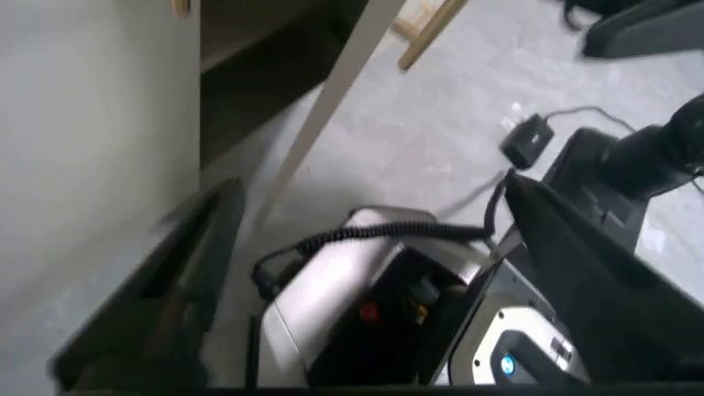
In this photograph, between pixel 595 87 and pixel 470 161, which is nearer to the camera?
pixel 470 161

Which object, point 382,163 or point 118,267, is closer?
point 118,267

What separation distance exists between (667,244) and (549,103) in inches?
23.14

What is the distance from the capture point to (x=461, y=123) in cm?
103.2

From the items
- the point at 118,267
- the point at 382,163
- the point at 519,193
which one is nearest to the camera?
the point at 519,193

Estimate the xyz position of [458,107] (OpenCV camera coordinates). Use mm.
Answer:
(311, -278, 1040)

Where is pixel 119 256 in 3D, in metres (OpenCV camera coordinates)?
(-0.398, 0.093, 0.609)

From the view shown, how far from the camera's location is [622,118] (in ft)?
4.745

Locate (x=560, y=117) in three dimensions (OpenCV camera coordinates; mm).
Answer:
(728, -298, 1238)

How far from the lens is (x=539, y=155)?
103.8cm

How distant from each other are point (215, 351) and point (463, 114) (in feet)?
2.866

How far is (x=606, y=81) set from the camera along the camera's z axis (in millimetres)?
1461

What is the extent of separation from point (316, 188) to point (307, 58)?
10.88 inches

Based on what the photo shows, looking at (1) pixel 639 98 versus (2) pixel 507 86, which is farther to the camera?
(1) pixel 639 98

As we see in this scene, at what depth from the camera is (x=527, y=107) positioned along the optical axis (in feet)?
3.874

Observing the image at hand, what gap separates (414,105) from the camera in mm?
969

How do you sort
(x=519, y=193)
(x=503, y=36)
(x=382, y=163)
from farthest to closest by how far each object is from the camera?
(x=503, y=36), (x=382, y=163), (x=519, y=193)

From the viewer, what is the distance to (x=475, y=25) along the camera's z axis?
116.0 centimetres

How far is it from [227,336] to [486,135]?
87.0cm

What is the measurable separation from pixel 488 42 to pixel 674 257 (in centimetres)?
90.8

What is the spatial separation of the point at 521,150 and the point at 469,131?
155 mm

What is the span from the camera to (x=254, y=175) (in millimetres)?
754

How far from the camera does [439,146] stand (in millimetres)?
975
